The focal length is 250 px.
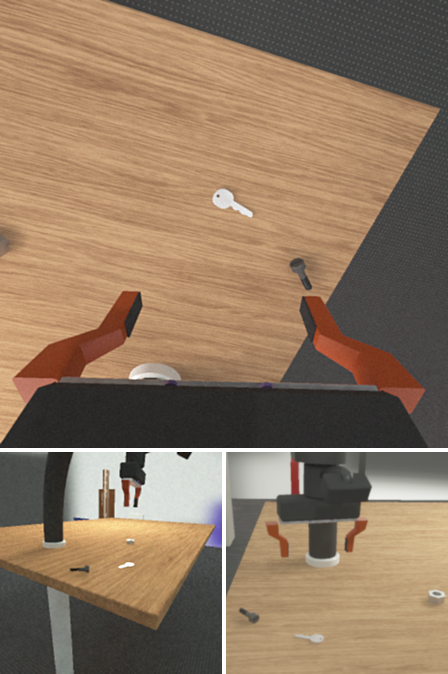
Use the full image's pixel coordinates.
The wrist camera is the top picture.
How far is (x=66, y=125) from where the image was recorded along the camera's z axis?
255 millimetres

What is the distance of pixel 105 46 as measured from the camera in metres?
0.226

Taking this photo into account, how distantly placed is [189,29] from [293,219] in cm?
21.9

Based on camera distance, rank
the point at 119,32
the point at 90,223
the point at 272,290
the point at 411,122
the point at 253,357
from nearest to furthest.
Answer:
the point at 119,32 < the point at 411,122 < the point at 90,223 < the point at 272,290 < the point at 253,357

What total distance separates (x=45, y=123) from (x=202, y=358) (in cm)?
39.6

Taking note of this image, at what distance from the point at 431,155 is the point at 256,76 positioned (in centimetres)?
115.0

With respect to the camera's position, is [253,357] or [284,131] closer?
[284,131]

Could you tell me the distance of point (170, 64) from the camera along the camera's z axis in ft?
0.762

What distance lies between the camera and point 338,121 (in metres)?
0.255

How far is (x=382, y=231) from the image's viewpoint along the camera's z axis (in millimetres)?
1181

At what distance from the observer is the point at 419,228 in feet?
3.863

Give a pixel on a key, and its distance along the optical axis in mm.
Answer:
(228, 201), 290 mm

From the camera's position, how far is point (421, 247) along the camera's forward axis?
1225 mm

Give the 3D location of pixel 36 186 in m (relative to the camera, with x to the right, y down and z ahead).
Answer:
(-0.212, -0.043, 0.283)

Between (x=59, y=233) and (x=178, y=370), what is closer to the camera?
(x=59, y=233)

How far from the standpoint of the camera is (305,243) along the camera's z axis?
0.319 m

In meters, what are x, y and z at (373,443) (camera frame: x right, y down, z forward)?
(0.043, 0.062, 0.071)

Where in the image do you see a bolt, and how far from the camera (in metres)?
(299, 268), 0.314 metres

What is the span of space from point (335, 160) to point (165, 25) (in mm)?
210
